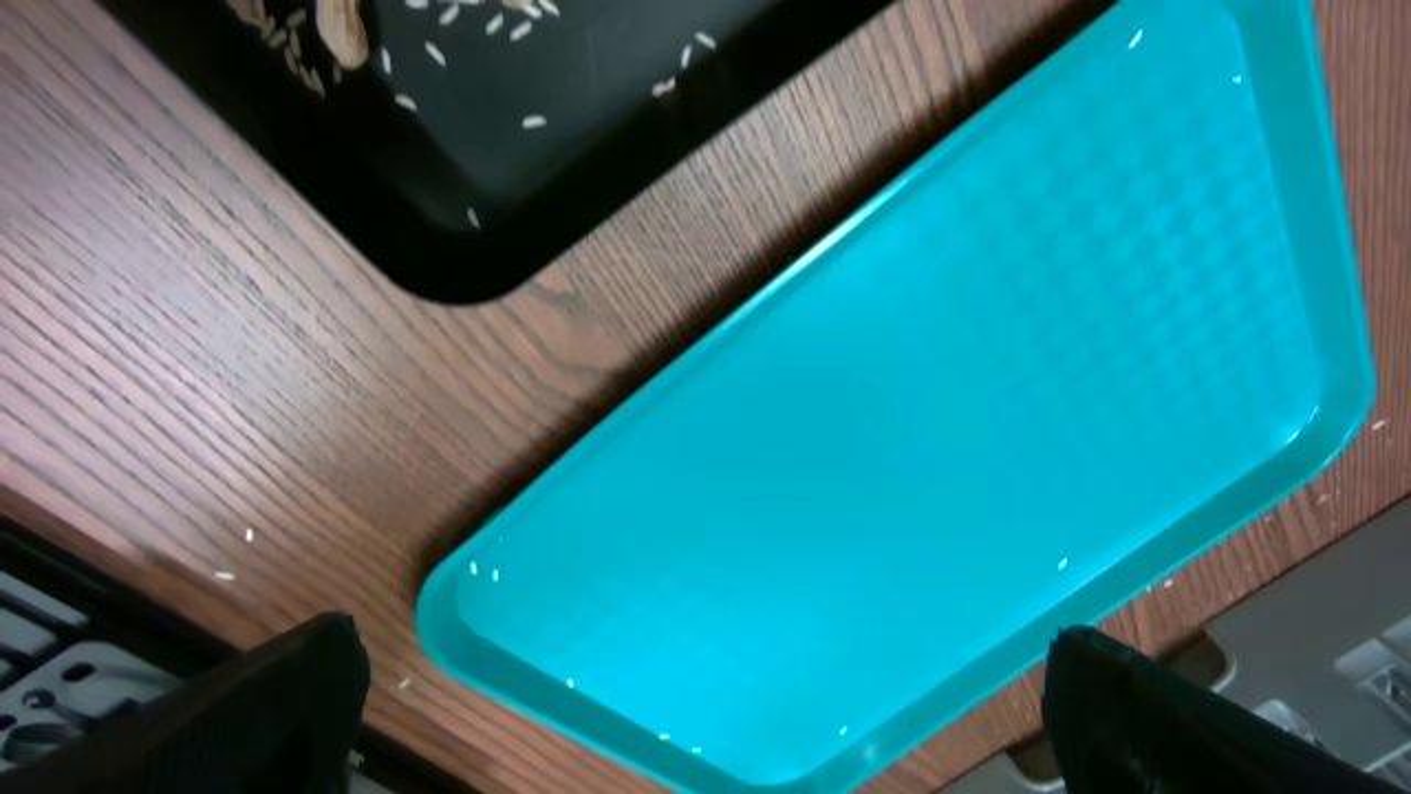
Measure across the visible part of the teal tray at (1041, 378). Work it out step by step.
True size ≈ 41.2 cm
Opposite edges: (580, 739), (1332, 148)
Size in the image = √((1332 − 580)² + (739 − 148)²) = 956 px
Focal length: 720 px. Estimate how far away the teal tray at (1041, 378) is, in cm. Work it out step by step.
Distance from the camera = focal length × true size ÷ size in the image = 720 × 41.2 ÷ 956 = 31.0 cm
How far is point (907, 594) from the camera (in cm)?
37.3
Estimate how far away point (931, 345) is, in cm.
29.7
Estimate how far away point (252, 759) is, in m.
0.073
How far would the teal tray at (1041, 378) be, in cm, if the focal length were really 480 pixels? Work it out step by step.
Distance from the camera = focal length × true size ÷ size in the image = 480 × 41.2 ÷ 956 = 20.7 cm
